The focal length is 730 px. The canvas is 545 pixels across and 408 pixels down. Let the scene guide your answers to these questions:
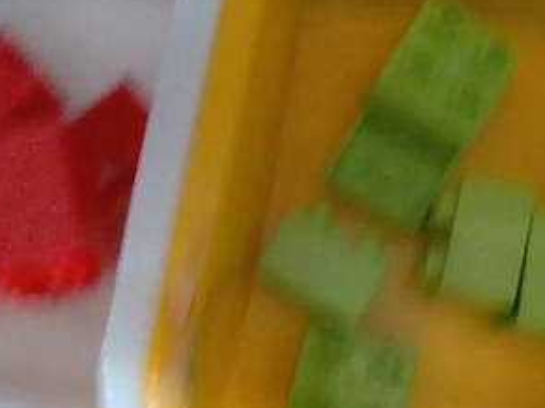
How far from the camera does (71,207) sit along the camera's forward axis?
0.181 m

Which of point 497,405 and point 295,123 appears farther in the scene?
point 295,123

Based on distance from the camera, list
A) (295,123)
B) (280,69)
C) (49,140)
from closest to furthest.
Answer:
(49,140) → (280,69) → (295,123)

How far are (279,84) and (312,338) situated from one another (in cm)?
7.3

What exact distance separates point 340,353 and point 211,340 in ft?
0.161

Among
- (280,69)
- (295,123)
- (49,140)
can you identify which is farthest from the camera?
(295,123)

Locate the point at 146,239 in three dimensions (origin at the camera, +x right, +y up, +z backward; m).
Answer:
(-0.028, -0.008, -0.158)

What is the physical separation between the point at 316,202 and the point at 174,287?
8.7cm

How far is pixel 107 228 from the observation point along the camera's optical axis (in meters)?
0.203

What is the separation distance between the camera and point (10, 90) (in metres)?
0.216

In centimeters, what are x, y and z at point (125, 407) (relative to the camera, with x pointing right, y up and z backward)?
(-3.2, -4.4, -15.5)

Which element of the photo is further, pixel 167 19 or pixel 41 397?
pixel 167 19

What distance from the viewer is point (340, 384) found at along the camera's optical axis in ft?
0.660

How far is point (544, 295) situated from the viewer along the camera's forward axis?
19.3 cm

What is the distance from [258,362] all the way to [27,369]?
0.076 meters

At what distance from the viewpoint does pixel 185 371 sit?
0.151 meters

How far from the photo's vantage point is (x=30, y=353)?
0.230 meters

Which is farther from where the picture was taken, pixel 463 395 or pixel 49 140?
pixel 463 395

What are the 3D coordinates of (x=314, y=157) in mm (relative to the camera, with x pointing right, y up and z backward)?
(13, 15, -235)

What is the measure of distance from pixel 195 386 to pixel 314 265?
0.177ft

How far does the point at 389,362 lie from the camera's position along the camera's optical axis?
0.665 feet

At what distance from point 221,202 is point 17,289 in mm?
71

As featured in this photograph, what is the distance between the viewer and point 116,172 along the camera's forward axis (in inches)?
8.48
